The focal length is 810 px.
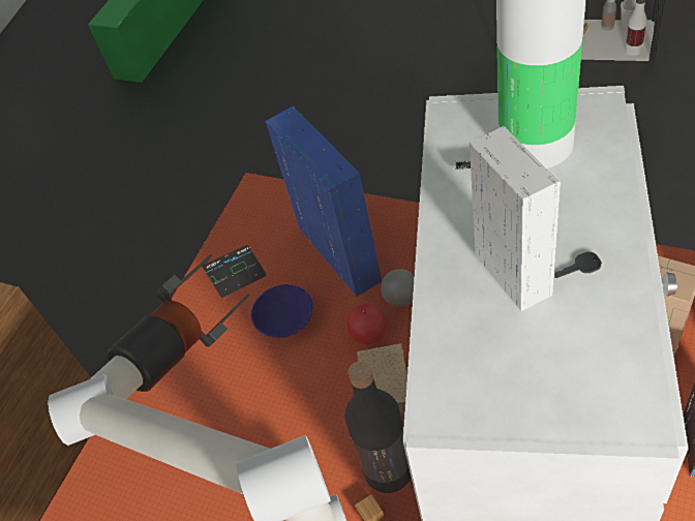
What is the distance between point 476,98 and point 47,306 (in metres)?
2.136

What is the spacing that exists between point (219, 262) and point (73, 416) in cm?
31.0

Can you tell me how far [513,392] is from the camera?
2.599 feet

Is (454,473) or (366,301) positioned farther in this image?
(366,301)

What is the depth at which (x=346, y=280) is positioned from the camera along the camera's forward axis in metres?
1.462

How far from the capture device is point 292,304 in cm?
147.0

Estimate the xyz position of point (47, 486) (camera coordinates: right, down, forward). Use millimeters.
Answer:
(-862, 649, 2280)

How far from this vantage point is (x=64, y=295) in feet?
9.164

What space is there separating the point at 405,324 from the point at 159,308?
512 millimetres

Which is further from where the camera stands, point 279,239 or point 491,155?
point 279,239

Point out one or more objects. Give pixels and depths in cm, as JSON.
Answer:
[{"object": "box", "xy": [514, 216], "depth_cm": 74.7}, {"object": "block", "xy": [369, 510], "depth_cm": 118.5}, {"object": "key", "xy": [581, 265], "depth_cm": 86.7}]

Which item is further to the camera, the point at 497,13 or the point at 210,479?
the point at 497,13

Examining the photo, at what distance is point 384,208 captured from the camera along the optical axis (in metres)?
1.585

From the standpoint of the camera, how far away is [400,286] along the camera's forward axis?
1.386 meters

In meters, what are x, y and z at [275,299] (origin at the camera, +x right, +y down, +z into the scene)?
(-0.132, 0.071, 1.476)

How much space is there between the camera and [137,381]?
0.976 metres

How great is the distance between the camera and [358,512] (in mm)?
1195

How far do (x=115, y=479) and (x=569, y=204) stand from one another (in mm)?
854
